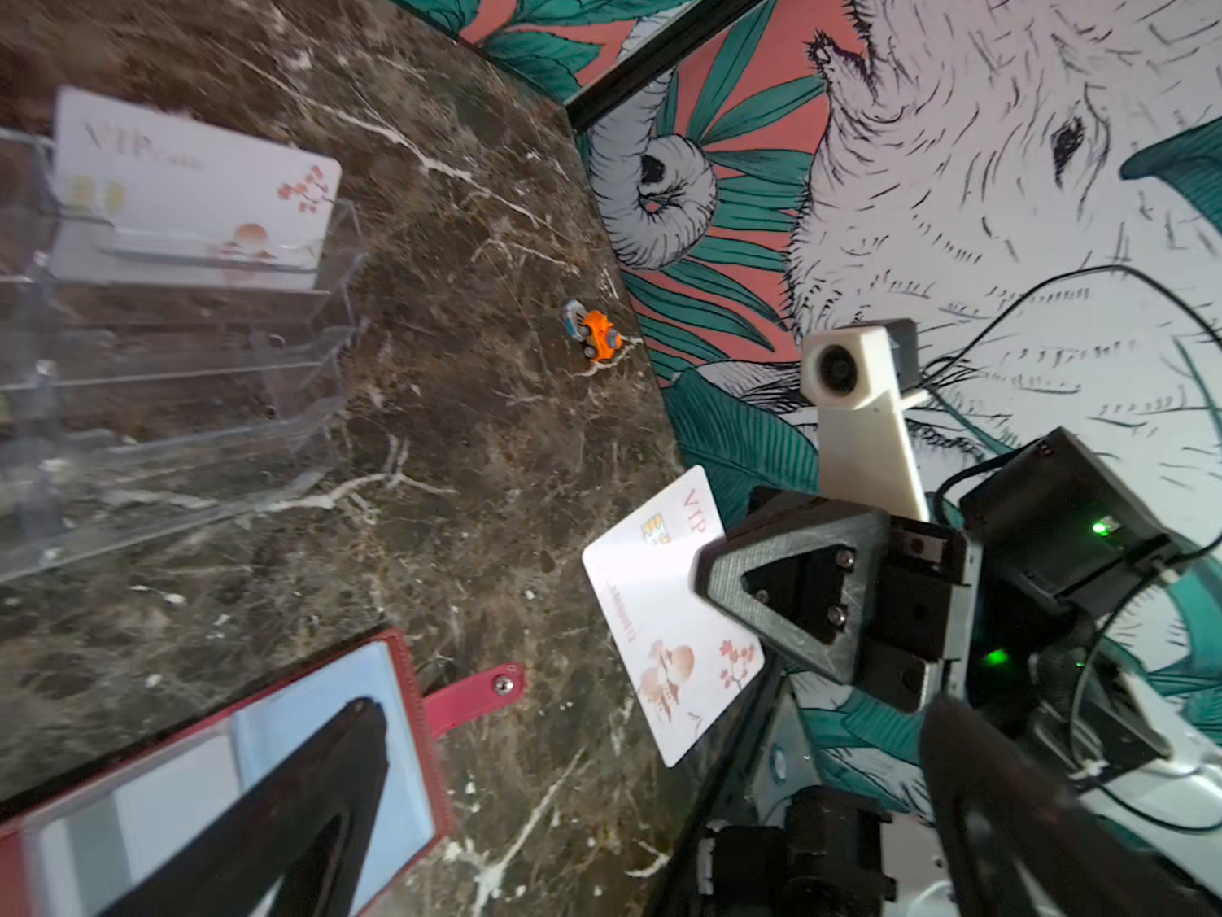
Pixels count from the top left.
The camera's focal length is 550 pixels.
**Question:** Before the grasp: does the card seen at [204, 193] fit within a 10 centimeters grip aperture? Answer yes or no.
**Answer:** Yes

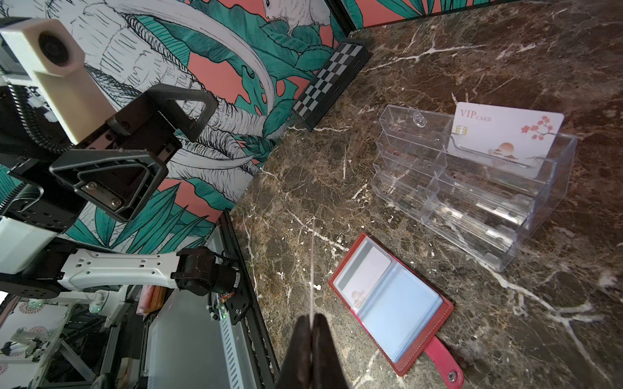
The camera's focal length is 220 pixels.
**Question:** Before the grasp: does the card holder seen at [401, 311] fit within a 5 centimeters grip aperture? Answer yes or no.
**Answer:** No

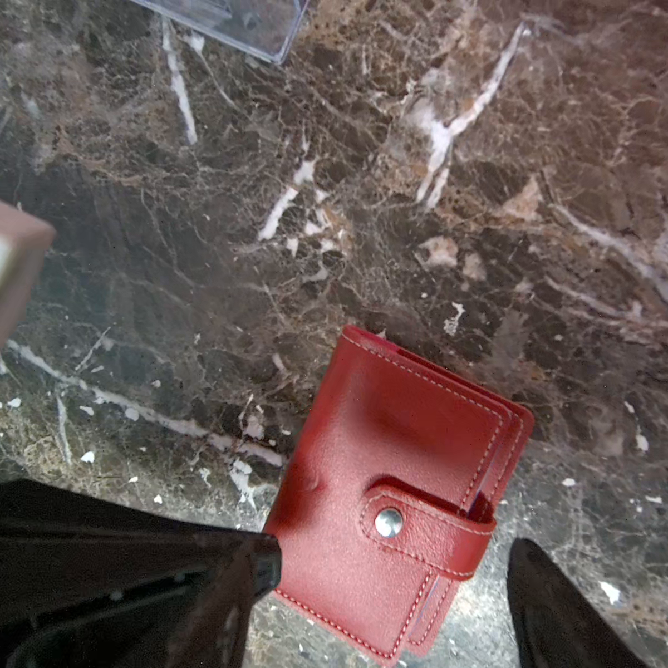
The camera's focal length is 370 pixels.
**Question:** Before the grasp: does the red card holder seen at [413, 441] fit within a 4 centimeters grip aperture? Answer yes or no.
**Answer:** No

